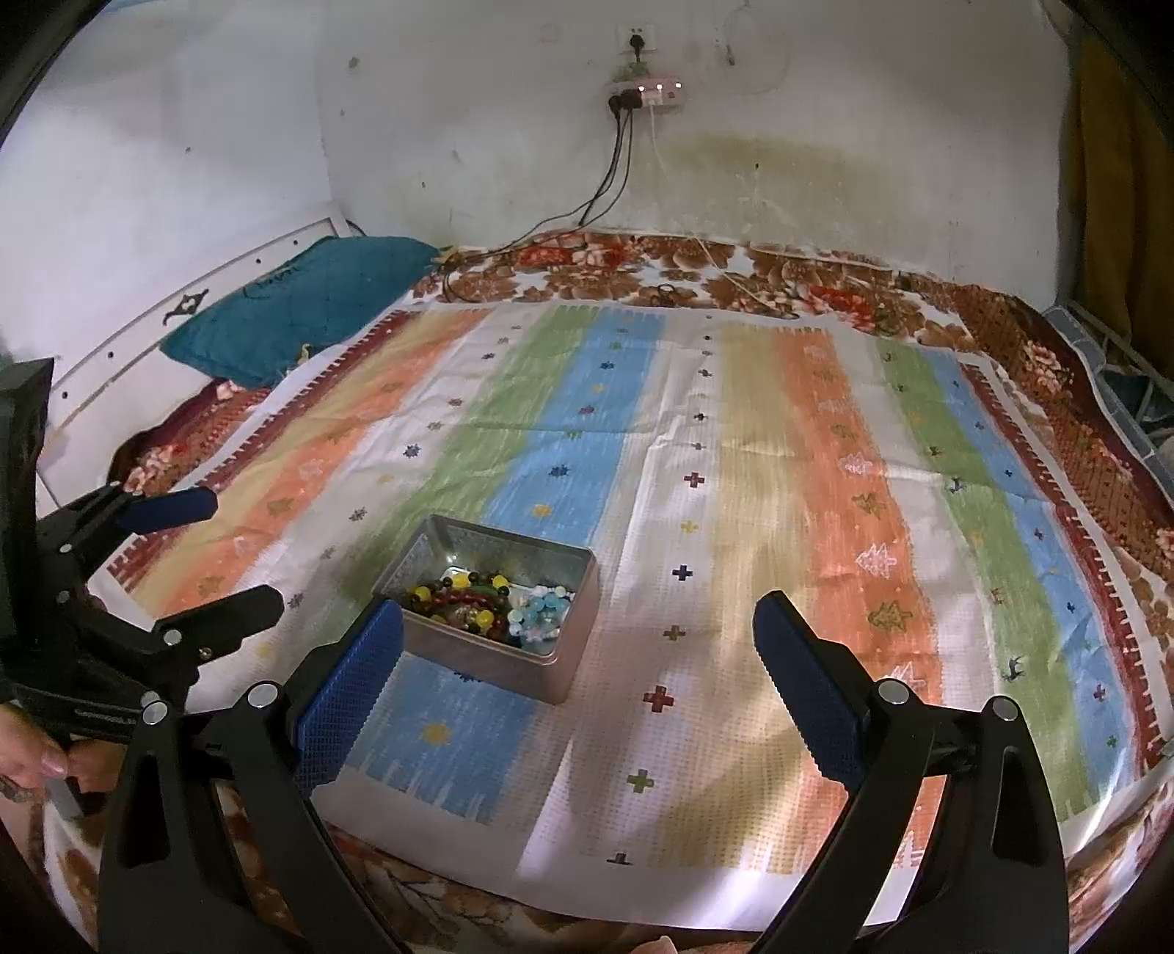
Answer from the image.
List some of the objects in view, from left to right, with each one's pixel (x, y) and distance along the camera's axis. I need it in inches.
1. teal pillow: [252, 337], 27.8 in
2. gray metal box: [441, 542], 14.2 in
3. striped cloth: [709, 463], 18.1 in

